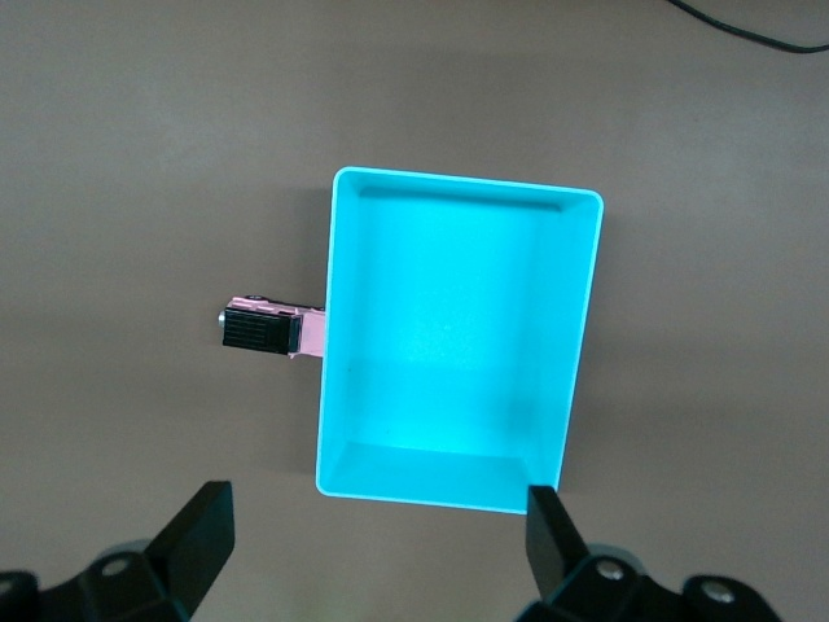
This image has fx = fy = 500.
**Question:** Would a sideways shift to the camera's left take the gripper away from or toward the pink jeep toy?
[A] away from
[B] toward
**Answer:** B

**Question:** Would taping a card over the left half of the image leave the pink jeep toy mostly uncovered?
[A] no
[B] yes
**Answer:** A

